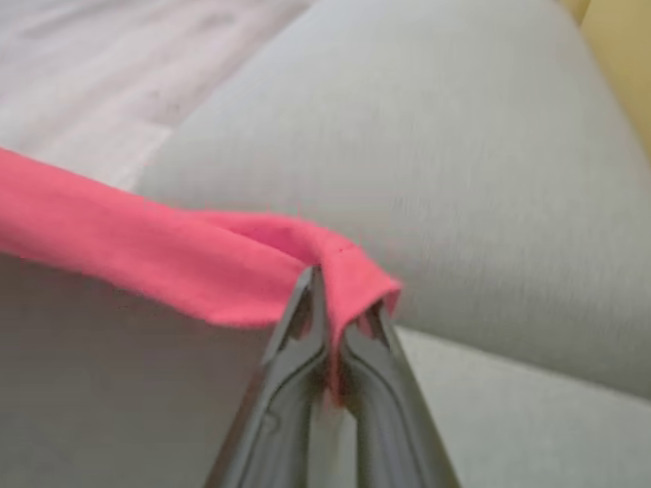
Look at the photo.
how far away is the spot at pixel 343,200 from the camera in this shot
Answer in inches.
16.6 in
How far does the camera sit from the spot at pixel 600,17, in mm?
1009 mm
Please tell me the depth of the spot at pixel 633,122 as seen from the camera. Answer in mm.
713 mm
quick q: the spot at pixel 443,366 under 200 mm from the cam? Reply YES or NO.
NO
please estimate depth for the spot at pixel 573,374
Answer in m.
0.393 m
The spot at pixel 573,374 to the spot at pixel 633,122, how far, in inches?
20.0 in
